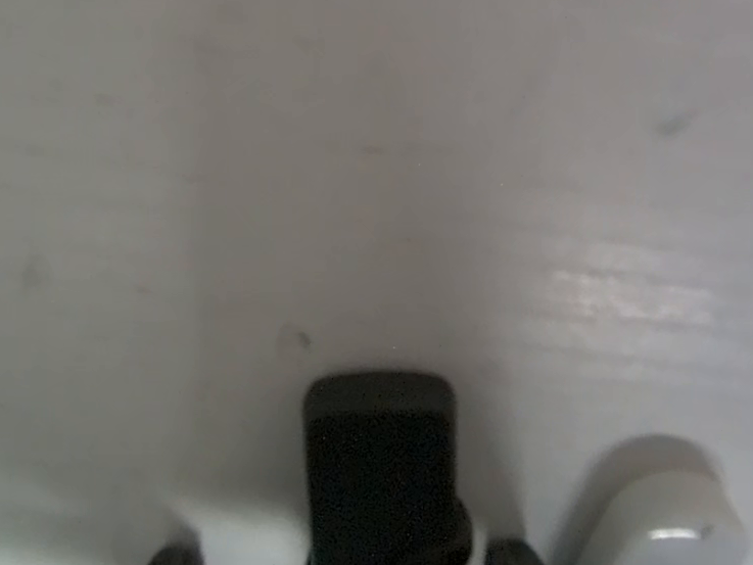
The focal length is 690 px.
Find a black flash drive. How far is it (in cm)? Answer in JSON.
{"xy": [388, 514], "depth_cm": 8.2}
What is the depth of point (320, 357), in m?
0.08
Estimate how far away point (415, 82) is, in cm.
6.5
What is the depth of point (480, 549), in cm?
9.3
